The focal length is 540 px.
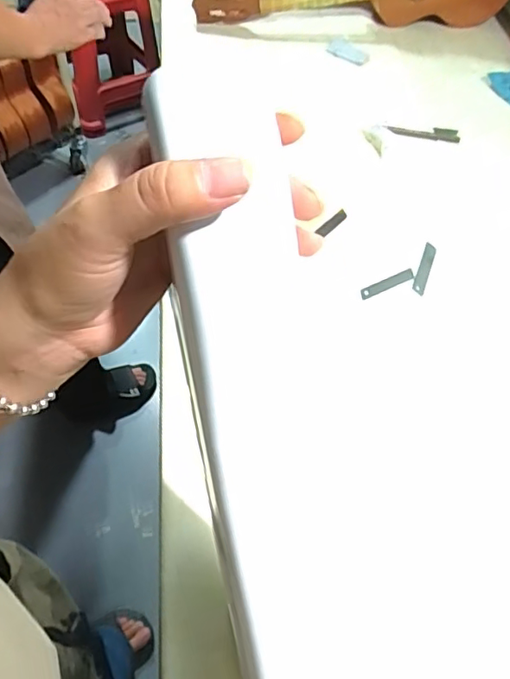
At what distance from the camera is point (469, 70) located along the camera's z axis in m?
1.009

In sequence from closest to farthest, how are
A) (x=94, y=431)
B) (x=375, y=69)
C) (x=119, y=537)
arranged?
(x=375, y=69) < (x=119, y=537) < (x=94, y=431)

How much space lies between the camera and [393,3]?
1.044 meters

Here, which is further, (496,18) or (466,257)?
(496,18)

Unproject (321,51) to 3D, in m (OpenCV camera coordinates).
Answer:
(0.124, -0.538, 1.013)

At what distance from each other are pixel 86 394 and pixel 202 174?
50.38 inches

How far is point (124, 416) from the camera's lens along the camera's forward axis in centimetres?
137.1

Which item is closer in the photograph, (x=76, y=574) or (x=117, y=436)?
(x=76, y=574)

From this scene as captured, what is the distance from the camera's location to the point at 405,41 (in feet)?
3.509

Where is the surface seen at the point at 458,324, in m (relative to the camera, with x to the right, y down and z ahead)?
(0.257, -0.019, 0.684)

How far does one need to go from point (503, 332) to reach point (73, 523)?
98.6 centimetres

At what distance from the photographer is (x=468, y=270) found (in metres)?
0.736

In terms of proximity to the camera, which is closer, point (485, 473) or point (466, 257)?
point (485, 473)

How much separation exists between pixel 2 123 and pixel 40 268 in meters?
1.638

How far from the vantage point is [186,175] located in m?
0.166

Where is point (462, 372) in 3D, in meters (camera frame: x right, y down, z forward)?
(0.250, 0.040, 0.653)

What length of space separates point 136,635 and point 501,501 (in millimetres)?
812

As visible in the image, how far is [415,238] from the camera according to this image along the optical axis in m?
0.753

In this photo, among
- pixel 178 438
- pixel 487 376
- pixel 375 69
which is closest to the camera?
pixel 178 438

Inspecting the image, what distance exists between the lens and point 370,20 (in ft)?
3.535

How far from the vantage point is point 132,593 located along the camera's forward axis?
112.2 centimetres

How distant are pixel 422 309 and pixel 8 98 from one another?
1397mm

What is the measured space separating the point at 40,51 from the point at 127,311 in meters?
0.649
